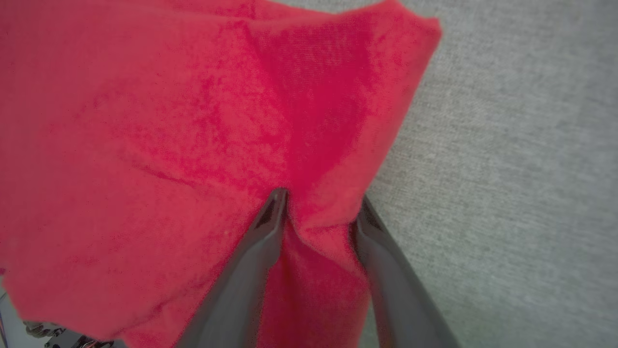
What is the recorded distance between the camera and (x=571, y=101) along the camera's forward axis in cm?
8.2

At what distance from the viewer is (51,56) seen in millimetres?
133

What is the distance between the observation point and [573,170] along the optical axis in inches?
3.13

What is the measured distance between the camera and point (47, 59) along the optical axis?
0.439 feet
